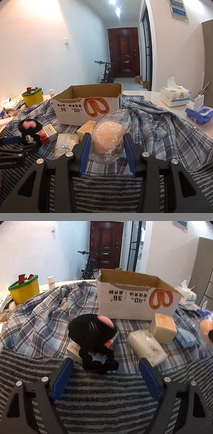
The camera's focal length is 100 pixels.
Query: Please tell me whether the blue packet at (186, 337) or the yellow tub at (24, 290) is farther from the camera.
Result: the yellow tub
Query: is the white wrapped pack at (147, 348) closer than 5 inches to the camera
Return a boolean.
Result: false
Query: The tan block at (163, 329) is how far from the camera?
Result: 7.0 inches
